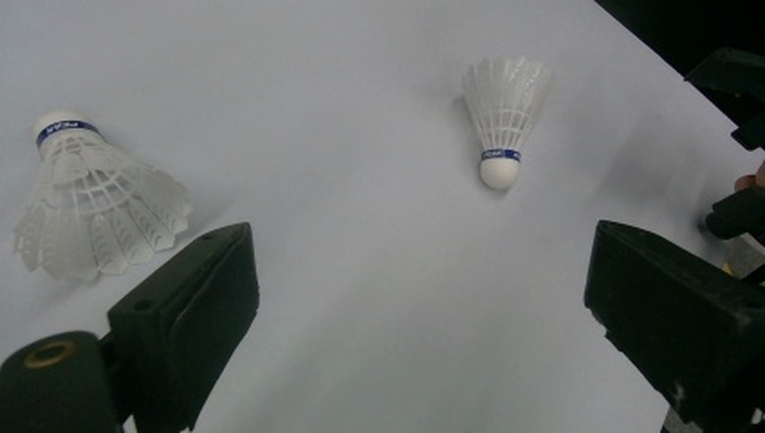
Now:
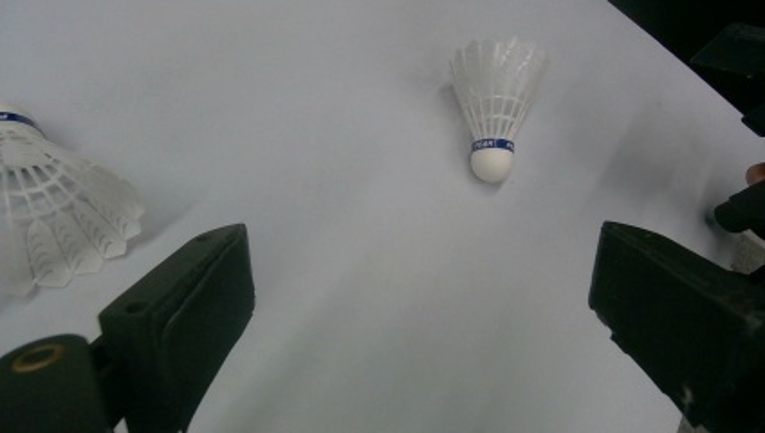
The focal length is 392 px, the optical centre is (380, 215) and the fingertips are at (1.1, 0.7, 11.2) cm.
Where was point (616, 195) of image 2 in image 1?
[614, 201]
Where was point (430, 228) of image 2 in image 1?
[441, 230]
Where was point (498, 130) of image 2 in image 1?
[506, 142]
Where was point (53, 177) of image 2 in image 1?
[111, 177]
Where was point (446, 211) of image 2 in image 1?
[456, 215]
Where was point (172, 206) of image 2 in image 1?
[212, 205]
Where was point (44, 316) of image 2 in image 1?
[103, 300]
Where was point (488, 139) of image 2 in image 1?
[496, 150]
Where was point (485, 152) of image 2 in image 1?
[494, 161]
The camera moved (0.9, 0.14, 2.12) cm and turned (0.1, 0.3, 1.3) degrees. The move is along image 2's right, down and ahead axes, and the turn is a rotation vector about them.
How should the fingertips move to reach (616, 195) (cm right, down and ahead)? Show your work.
Same point in image 1: (614, 201)
Lens distortion: small
With the camera's turn undone = (614, 201) rotated by (-0.1, -0.3, -1.3) degrees = (611, 196)
Disparity in x = 611 - 616 = -5 px, too small to triangulate
Depth by eye ~ 28.2 cm
Right of the camera = (x - centre x) * depth / focal length = (616 - 380) * 28.2 / 392 = 17.0 cm
Down from the camera = (y - centre y) * depth / focal length = (195 - 215) * 28.2 / 392 = -1.4 cm
From the fingertips = (right, down, depth) - fingertips = (17.0, -1.4, 28.2) - (1.1, 0.7, 11.2) = (15.9, -2.1, 17.0) cm
Is that point where the fingertips would close? no
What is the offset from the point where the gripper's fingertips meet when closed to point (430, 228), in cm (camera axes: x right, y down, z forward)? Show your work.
Same point in image 1: (441, 230)
Lens distortion: small
With the camera's turn undone = (441, 230) rotated by (-0.1, -0.3, -1.3) degrees = (439, 229)
Disparity in x = 439 - 430 = 9 px, too small to triangulate
Depth by eye ~ 22.4 cm
Right of the camera = (x - centre x) * depth / focal length = (430 - 380) * 22.4 / 392 = 2.9 cm
Down from the camera = (y - centre y) * depth / focal length = (228 - 215) * 22.4 / 392 = 0.7 cm
From the fingertips = (right, down, depth) - fingertips = (2.9, 0.7, 22.4) - (1.1, 0.7, 11.2) = (1.8, 0.0, 11.2) cm
Is that point where the fingertips would close? no
